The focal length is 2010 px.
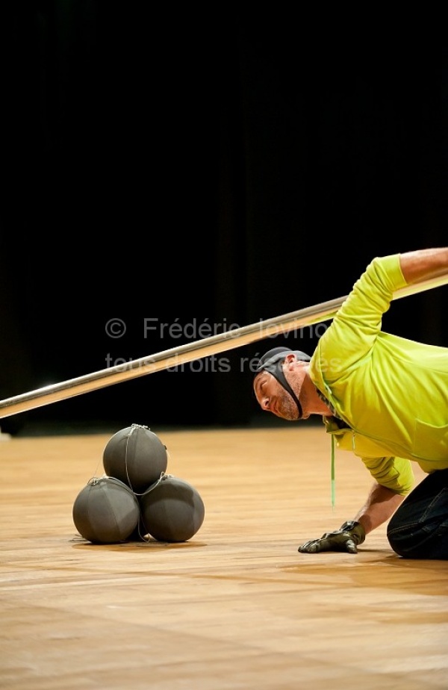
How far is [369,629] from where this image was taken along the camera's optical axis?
3797mm

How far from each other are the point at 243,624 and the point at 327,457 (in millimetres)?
7542

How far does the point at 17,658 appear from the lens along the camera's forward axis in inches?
137

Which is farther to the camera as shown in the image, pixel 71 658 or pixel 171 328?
pixel 171 328

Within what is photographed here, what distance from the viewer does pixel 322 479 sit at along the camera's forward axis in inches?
359

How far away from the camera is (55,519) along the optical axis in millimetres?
6941

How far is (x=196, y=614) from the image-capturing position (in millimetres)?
4078

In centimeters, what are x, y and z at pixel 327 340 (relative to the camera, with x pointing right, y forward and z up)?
(26, 499, 1)

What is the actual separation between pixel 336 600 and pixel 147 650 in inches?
34.7

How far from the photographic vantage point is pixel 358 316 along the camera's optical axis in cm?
499

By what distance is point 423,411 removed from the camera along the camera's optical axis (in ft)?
16.4

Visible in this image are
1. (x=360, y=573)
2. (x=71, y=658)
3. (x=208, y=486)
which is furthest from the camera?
(x=208, y=486)

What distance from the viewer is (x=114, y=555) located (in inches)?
220

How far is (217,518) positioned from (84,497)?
3.78 ft

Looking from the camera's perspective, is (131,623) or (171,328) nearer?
(131,623)

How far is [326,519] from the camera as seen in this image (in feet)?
22.3

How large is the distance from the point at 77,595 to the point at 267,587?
0.44 meters

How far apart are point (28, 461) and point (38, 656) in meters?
7.50

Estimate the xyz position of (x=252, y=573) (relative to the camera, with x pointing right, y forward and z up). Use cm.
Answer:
(7, 496, -57)

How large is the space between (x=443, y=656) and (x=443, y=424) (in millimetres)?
1594

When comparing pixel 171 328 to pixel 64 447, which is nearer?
pixel 64 447

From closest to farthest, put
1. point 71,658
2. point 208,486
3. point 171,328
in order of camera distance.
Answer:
point 71,658, point 208,486, point 171,328

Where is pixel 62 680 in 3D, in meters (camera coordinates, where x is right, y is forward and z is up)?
(-0.26, 3.19, -0.53)
